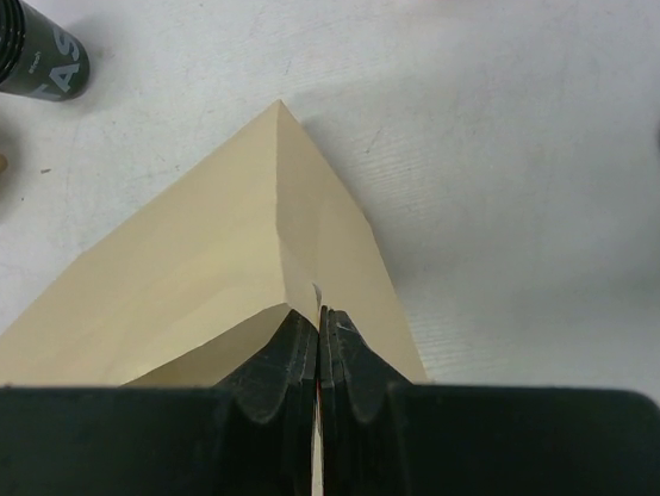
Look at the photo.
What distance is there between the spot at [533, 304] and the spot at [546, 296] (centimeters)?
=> 1.2 cm
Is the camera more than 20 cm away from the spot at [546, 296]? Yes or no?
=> yes
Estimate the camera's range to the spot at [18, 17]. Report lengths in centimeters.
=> 34.1 cm
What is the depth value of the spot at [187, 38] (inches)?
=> 16.4 in
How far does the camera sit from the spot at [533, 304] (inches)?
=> 14.4 in
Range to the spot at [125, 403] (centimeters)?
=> 3.3 cm
